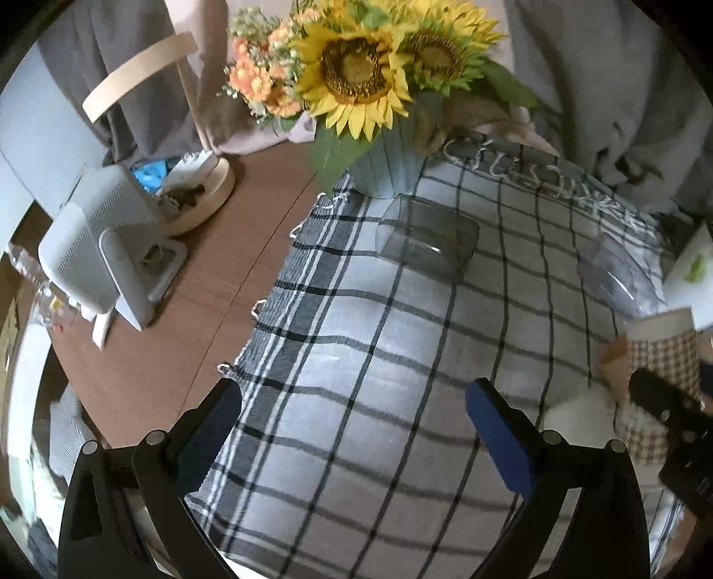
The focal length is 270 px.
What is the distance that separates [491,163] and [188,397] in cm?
51.2

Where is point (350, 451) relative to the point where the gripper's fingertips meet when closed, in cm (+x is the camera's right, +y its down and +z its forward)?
(-0.3, 9.3, 8.1)

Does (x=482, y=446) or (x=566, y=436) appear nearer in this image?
(x=566, y=436)

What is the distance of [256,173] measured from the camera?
416mm

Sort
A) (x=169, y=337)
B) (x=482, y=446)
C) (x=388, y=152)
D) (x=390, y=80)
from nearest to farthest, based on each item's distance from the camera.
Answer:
(x=390, y=80) → (x=482, y=446) → (x=388, y=152) → (x=169, y=337)

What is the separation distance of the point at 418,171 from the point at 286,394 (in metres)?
0.305

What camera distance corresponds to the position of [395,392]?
0.231 meters

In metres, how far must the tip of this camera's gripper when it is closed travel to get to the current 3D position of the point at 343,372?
0.117

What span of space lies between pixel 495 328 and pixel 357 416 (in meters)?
0.158

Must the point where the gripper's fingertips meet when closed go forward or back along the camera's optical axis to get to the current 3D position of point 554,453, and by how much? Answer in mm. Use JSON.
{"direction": "back", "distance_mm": 76}

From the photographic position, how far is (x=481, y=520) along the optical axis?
0.537ft

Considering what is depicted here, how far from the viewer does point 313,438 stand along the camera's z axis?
0.719 feet

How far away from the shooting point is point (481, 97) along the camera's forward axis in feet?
0.880

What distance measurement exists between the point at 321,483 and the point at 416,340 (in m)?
0.158

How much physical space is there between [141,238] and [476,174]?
464mm

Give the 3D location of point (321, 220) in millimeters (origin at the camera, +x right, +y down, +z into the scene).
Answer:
(-39, -103, 333)

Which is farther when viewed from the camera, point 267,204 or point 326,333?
point 267,204

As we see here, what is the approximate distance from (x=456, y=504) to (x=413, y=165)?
0.362 meters

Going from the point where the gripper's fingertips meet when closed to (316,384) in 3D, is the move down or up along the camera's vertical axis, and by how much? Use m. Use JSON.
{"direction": "down", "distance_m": 0.040}

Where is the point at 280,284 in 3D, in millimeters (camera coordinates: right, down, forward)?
(-80, -19, 295)

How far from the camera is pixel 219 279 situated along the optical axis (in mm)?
317

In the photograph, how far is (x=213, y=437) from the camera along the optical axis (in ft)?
0.253

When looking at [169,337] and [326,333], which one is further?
[169,337]

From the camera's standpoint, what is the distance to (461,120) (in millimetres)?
320

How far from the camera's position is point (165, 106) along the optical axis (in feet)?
1.304

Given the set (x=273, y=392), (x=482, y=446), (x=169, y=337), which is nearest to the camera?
(x=482, y=446)

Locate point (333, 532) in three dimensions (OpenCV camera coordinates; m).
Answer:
(-0.017, 0.201, 0.176)
